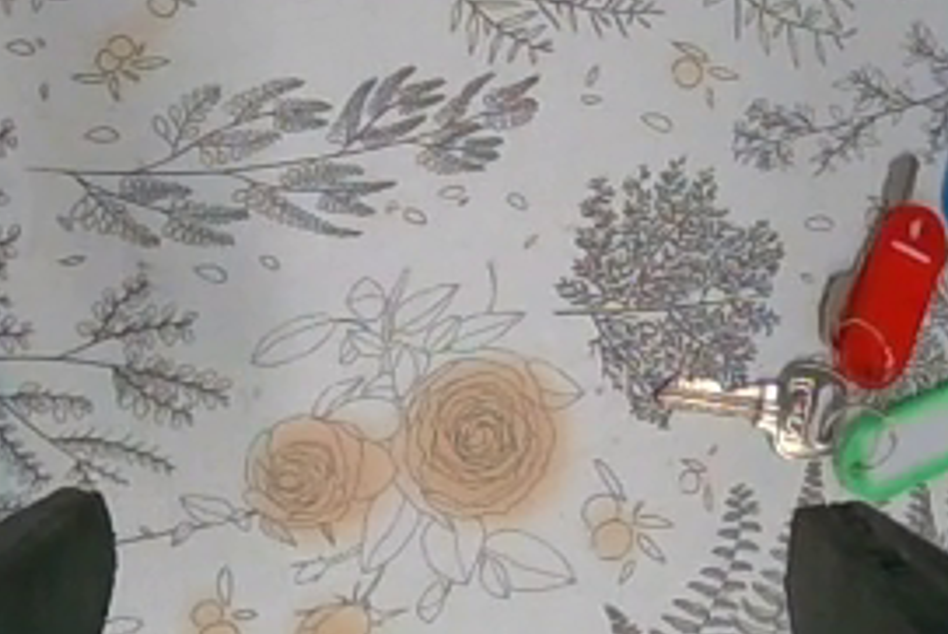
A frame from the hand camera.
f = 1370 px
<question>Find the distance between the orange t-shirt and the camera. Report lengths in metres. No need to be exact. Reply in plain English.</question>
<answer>The camera can't see the orange t-shirt from here.</answer>
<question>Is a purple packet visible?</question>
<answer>no</answer>
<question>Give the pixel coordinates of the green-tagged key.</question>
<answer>x=911, y=436</answer>
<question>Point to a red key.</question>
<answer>x=886, y=292</answer>
